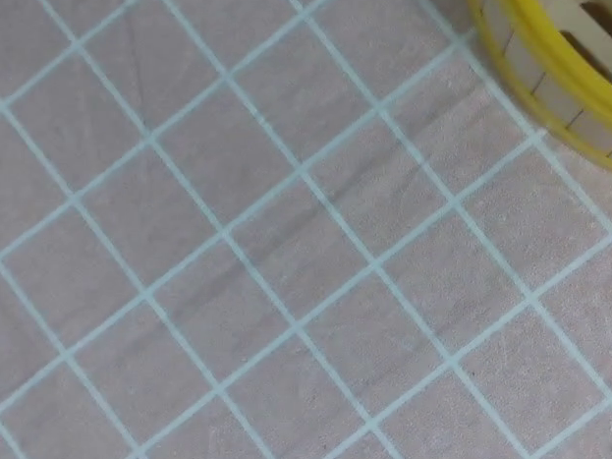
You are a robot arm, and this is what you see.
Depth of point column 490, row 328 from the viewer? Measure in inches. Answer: Depth: 13.5 inches.
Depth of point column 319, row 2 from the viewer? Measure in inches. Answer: Depth: 14.2 inches.
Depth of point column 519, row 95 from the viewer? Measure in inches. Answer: Depth: 13.5 inches.
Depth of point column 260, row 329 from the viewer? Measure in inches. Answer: Depth: 14.0 inches.
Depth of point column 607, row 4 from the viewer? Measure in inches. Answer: Depth: 12.5 inches.
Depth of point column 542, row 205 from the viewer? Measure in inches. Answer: Depth: 13.5 inches.
